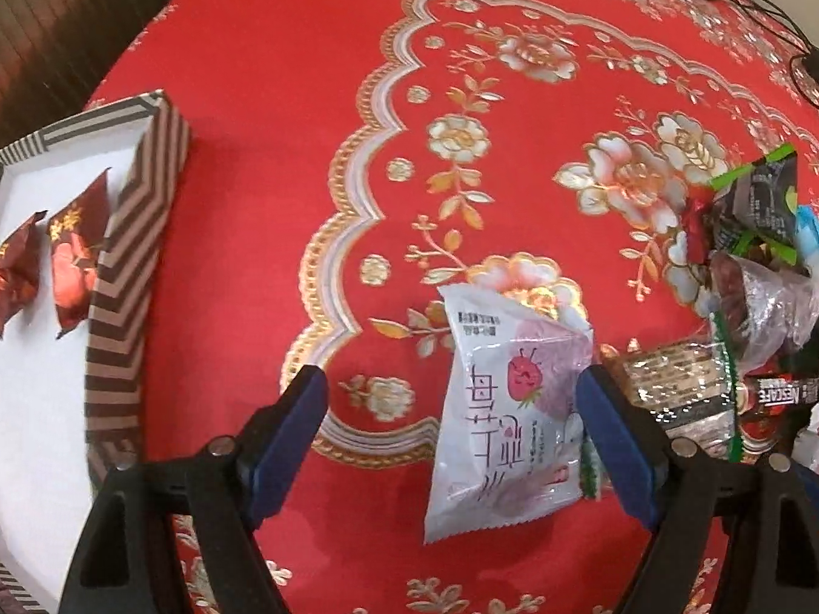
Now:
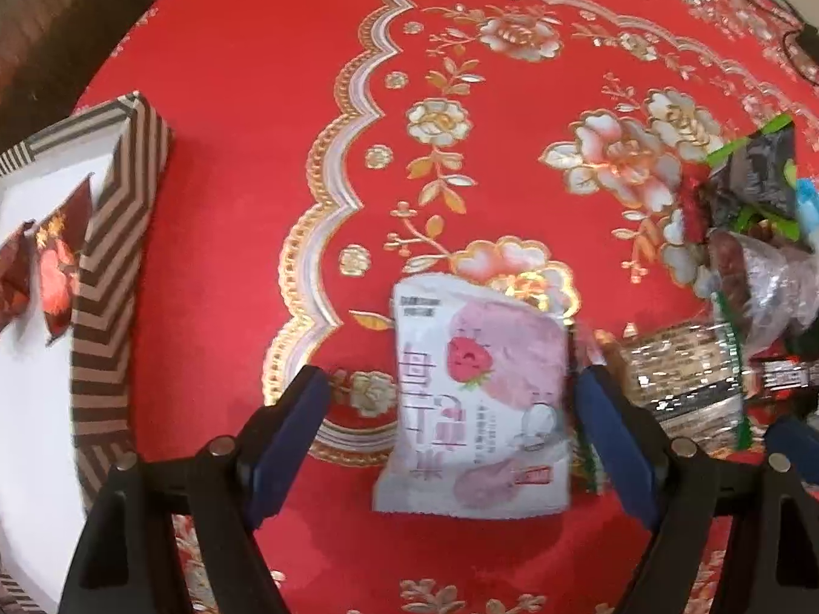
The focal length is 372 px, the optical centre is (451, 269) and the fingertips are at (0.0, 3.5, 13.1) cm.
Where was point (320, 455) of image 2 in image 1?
[335, 456]
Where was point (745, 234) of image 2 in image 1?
[745, 257]
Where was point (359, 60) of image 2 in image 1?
[381, 72]
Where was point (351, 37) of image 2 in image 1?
[373, 48]
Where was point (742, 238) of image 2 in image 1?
[743, 261]
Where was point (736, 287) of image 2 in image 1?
[735, 308]
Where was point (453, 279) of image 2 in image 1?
[470, 291]
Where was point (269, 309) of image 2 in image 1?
[289, 313]
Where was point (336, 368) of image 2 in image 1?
[355, 373]
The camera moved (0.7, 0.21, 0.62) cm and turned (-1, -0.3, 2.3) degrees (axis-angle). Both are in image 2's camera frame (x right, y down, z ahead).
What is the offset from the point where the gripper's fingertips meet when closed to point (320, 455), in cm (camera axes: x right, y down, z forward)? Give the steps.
In image 1: (335, 456)
Lens distortion: too large to triangulate
Estimated depth ≈ 11.1 cm
Right of the camera ≈ -4.5 cm
Down from the camera ≈ 6.4 cm
From the fingertips = (right, down, depth) - fingertips = (-4.5, 6.4, 11.1) - (0.0, 3.5, 13.1) = (-4.5, 2.9, -2.0) cm
Between the fingers? no
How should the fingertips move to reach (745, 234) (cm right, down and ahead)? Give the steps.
In image 1: (745, 257)
Lens distortion: too large to triangulate
Estimated depth ≈ 13.3 cm
Right of the camera ≈ 13.7 cm
Down from the camera ≈ -1.6 cm
From the fingertips = (right, down, depth) - fingertips = (13.7, -1.6, 13.3) - (0.0, 3.5, 13.1) = (13.7, -5.1, 0.2) cm
Between the fingers? no
